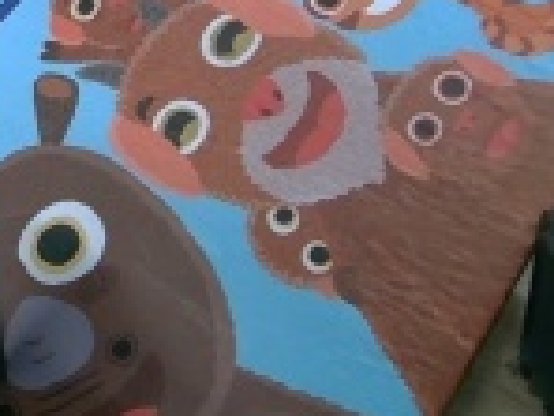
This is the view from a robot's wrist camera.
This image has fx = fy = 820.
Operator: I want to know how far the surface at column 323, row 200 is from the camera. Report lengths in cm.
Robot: From the lens, the surface at column 323, row 200 is about 11.5 cm away.
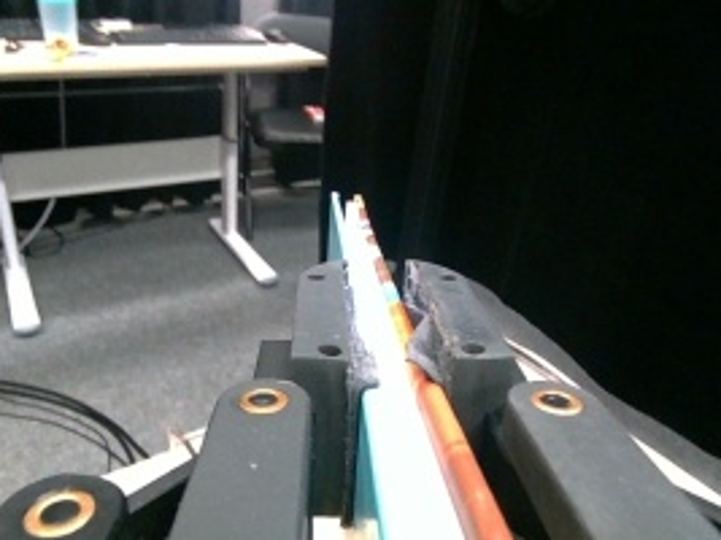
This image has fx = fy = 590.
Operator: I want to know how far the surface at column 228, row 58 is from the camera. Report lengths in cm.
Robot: From the lens, the surface at column 228, row 58 is about 167.0 cm away.
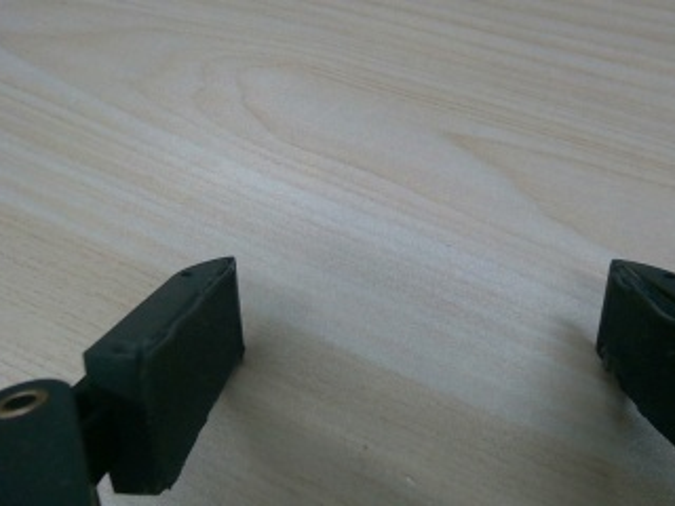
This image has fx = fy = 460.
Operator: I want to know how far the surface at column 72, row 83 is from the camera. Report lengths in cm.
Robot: From the lens, the surface at column 72, row 83 is about 15.9 cm away.
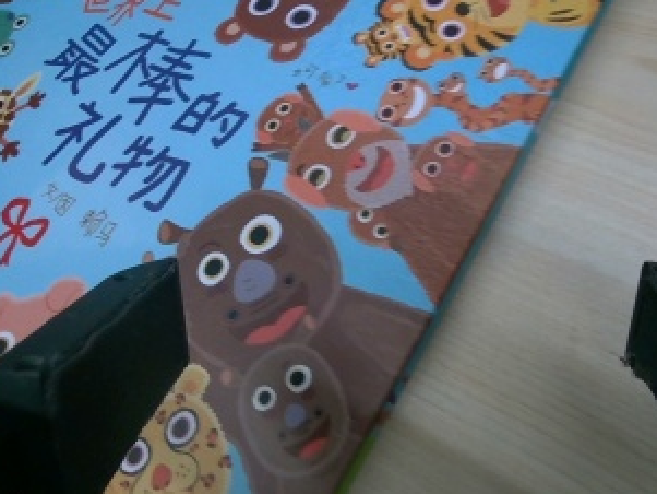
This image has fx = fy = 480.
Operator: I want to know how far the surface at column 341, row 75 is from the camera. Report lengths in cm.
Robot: From the lens, the surface at column 341, row 75 is about 16.0 cm away.
